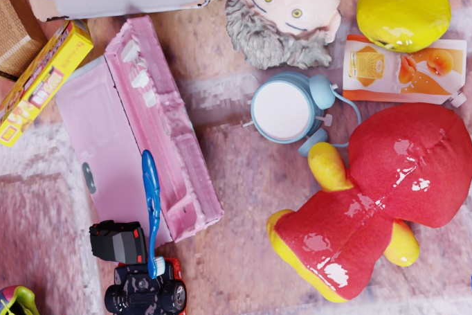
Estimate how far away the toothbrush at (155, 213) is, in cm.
64.4
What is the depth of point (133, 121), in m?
0.668
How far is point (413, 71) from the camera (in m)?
0.622
